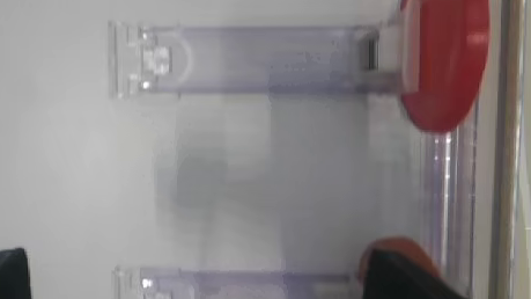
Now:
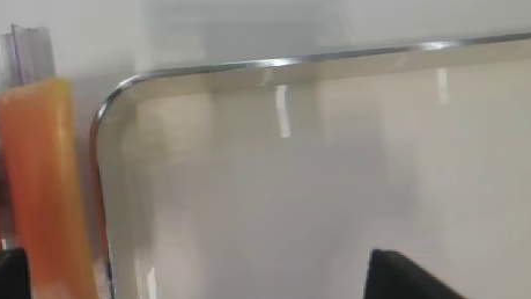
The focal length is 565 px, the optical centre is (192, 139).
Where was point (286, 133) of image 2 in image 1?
out of view
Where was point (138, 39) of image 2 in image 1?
out of view
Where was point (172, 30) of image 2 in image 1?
out of view
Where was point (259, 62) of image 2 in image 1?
out of view
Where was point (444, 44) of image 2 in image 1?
out of view
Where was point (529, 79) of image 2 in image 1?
out of view
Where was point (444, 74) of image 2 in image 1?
out of view
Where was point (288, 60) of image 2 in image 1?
out of view
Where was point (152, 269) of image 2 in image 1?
out of view
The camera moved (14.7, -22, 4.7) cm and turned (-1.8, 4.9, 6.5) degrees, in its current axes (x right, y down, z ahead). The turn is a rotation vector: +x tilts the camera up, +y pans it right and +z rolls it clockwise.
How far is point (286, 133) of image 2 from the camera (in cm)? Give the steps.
In image 1: out of view, so can't triangulate
Depth by eye ≈ 25.1 cm
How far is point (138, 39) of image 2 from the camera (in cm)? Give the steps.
In image 1: out of view, so can't triangulate
Depth by eye ≈ 24.0 cm
